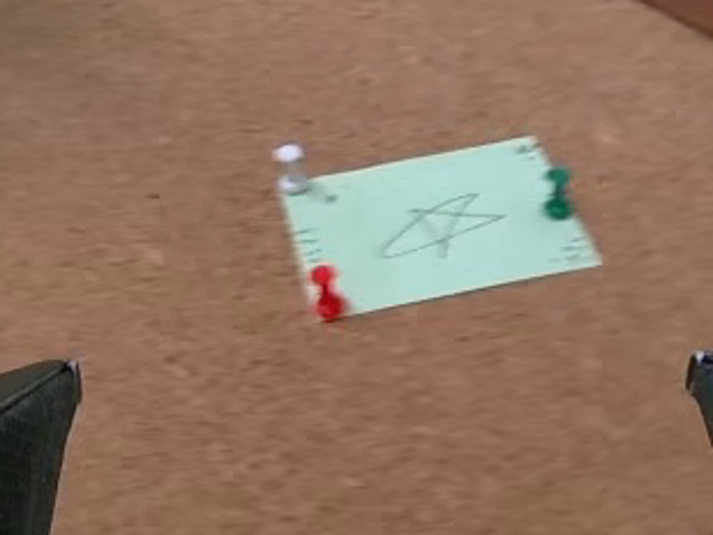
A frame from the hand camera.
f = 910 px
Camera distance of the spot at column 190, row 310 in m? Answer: about 0.232 meters
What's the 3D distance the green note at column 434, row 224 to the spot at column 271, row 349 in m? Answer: about 0.060 meters
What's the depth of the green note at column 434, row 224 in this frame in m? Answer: about 0.251 meters
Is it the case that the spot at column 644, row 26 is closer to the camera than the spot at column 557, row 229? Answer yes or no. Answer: no
